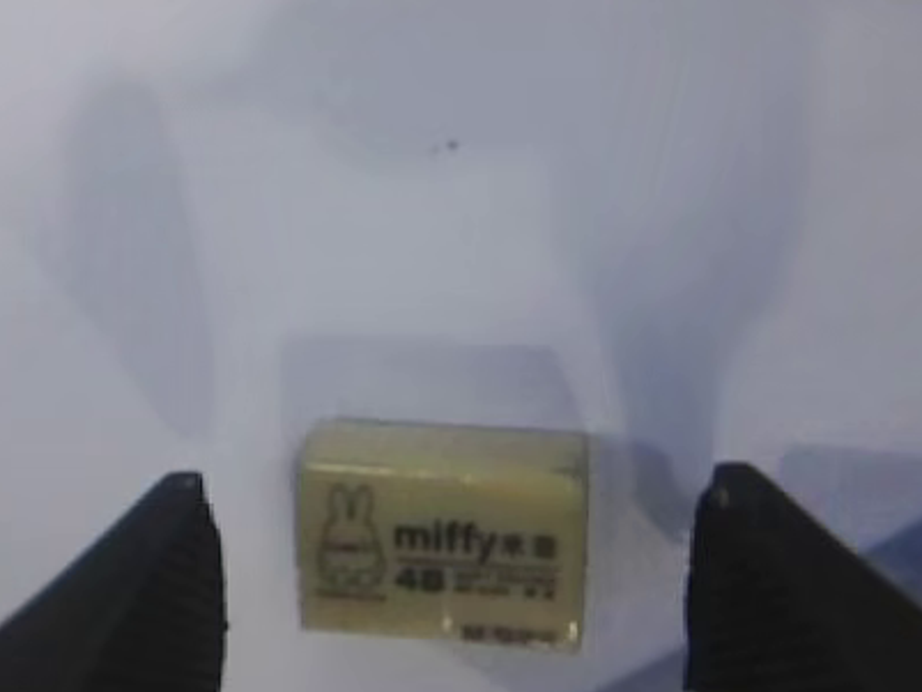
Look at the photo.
Prompt: Where do I need to move, side to side and up and down, to be pointing at the yellow eraser? Reply in plain English.
Response: Shift 0.0 centimeters left and 0.4 centimeters down.

Prompt: What distance is the yellow eraser from the camera at? Reply in plain English.
Response: I'd estimate 12.3 centimeters.

